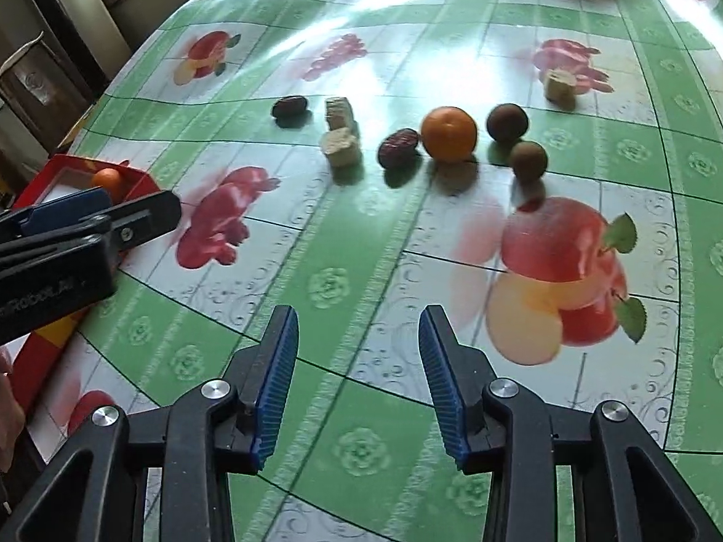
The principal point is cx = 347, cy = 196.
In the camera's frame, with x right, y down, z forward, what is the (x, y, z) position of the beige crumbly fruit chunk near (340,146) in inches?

(-0.3, -1.8, 9.0)

